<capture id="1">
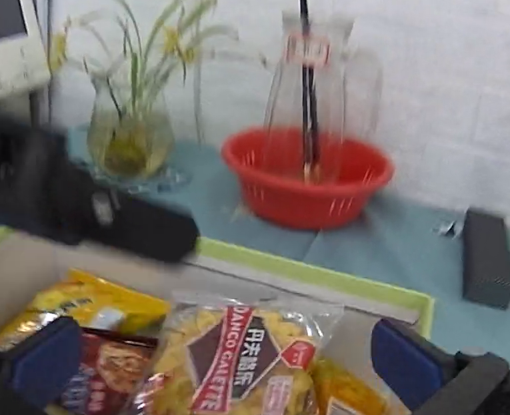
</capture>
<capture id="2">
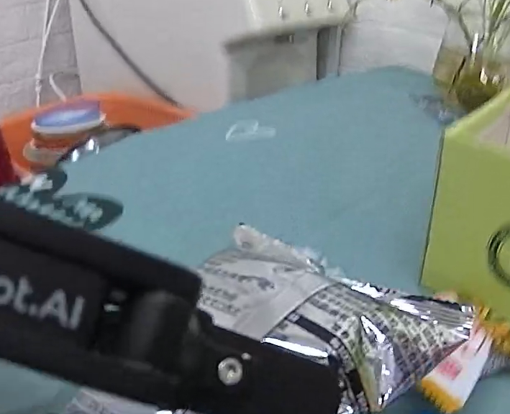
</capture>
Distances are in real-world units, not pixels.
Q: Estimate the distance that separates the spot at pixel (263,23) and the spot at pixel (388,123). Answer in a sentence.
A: The 3D distance between the spot at pixel (263,23) and the spot at pixel (388,123) comes to 23.6 cm.
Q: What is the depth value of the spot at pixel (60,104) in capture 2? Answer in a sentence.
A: The camera depth at the spot at pixel (60,104) in capture 2 is 82.3 cm.
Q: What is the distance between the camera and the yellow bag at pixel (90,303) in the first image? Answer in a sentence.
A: Measured from the camera, the yellow bag at pixel (90,303) in the first image is 31.5 cm away.
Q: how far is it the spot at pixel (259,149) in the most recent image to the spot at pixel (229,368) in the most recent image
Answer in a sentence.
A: Measured point to point, the spot at pixel (259,149) in the most recent image and the spot at pixel (229,368) in the most recent image are 38.4 cm apart.
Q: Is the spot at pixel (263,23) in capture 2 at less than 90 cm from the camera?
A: yes
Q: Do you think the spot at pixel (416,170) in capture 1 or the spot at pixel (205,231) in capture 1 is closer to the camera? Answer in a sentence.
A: Looking at the spot at pixel (416,170) in capture 1 and the spot at pixel (205,231) in capture 1, what sits nearer the lens is the spot at pixel (205,231) in capture 1.
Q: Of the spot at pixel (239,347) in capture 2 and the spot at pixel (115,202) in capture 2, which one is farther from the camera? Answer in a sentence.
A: Between the spot at pixel (115,202) in capture 2 and the spot at pixel (239,347) in capture 2, the object deeper in the scene is the spot at pixel (115,202) in capture 2.
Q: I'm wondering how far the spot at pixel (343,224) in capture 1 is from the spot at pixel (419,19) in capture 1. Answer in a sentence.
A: Taking depth into account, the spot at pixel (419,19) in capture 1 and the spot at pixel (343,224) in capture 1 are 25.1 cm apart.
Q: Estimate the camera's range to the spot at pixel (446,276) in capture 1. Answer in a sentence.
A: The range from the camera to the spot at pixel (446,276) in capture 1 is 45.5 cm.
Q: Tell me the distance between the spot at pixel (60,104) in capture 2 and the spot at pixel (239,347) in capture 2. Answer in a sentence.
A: The actual distance between the spot at pixel (60,104) in capture 2 and the spot at pixel (239,347) in capture 2 is close to 82.0 cm.
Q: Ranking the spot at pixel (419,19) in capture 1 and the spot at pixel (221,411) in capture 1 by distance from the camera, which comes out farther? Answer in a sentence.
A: Between the spot at pixel (419,19) in capture 1 and the spot at pixel (221,411) in capture 1, the object deeper in the scene is the spot at pixel (419,19) in capture 1.
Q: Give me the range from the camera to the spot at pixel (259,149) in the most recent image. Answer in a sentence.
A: The spot at pixel (259,149) in the most recent image is at a depth of 46.4 cm.
